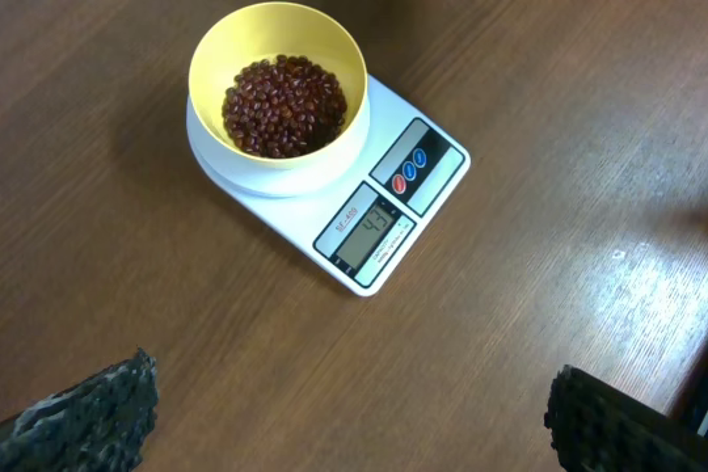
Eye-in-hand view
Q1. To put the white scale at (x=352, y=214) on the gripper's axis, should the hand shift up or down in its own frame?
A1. Down.

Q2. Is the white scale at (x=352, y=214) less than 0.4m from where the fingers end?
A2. Yes.

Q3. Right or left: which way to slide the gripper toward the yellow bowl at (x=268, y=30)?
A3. Left.

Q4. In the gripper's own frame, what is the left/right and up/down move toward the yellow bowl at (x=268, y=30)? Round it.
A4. 7cm left; 7cm up.

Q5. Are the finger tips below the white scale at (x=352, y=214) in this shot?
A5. Yes.

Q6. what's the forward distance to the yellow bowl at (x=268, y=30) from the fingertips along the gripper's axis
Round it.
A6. ~28cm.

